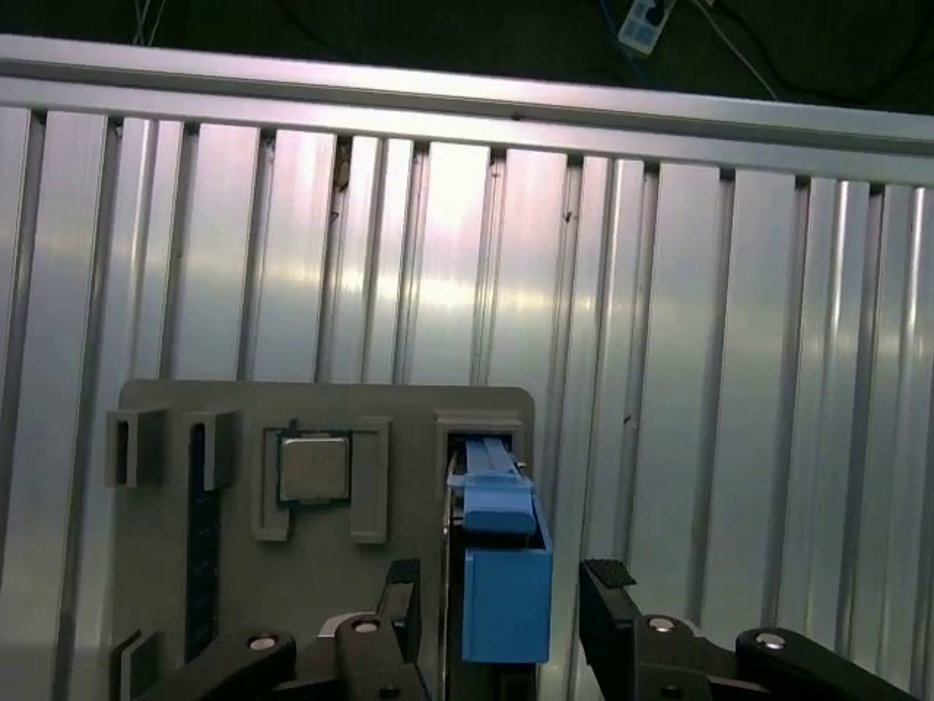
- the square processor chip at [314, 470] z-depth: 277 mm.
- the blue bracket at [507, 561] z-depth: 135 mm.
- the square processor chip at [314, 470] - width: 32 mm.
